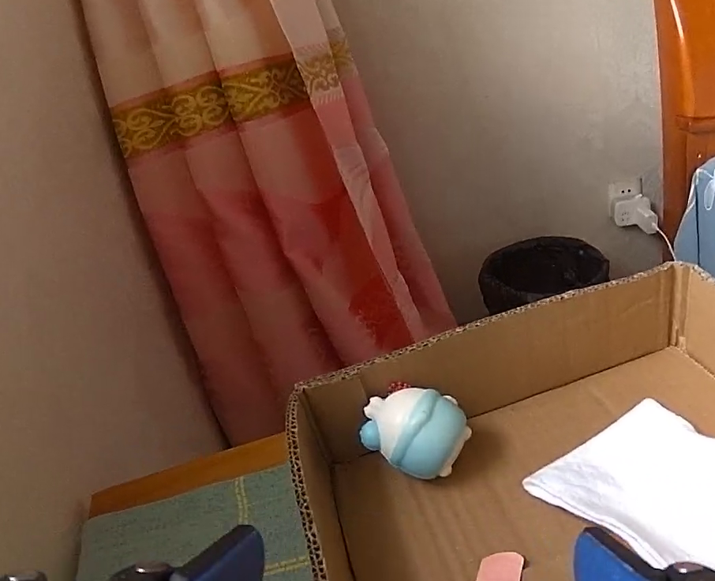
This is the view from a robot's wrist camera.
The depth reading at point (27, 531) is 297 millimeters.
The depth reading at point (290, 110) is 679 millimeters.
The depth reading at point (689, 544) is 211 millimeters.
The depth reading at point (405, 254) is 923 millimeters.
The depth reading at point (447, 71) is 1058 millimeters.
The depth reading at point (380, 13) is 999 millimeters.
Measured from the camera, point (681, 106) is 956 millimeters away.
